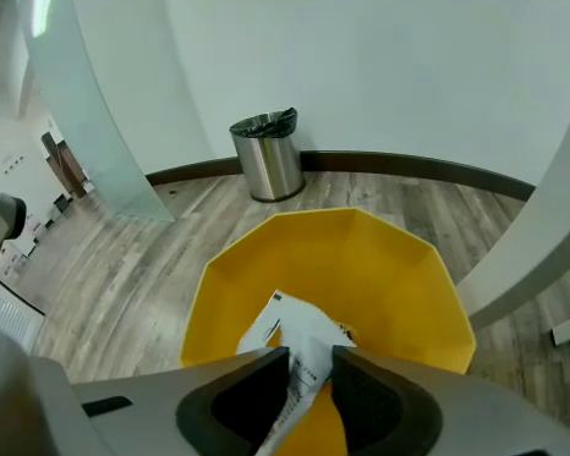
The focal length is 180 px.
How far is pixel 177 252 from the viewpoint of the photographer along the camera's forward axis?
2.142 ft

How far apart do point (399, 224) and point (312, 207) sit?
309mm

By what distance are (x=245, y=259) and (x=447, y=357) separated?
0.216 metres

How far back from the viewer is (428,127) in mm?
567

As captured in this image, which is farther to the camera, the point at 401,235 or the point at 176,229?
the point at 176,229

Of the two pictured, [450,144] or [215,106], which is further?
[215,106]

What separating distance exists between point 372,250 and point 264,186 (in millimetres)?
575

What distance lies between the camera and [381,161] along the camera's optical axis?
0.729 metres

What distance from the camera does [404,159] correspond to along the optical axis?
683 mm

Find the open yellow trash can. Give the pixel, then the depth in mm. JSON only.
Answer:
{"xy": [394, 278], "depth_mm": 178}

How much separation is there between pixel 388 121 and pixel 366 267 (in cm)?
69.7

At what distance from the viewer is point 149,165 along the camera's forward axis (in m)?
1.150

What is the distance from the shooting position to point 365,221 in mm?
185

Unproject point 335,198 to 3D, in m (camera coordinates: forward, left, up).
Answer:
(0.682, -0.189, 0.114)

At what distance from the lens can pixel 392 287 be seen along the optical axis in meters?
0.184

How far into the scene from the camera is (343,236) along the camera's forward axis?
0.209 meters

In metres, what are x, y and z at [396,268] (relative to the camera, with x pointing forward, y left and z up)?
(0.172, -0.120, -0.041)

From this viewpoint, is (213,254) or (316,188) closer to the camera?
(213,254)
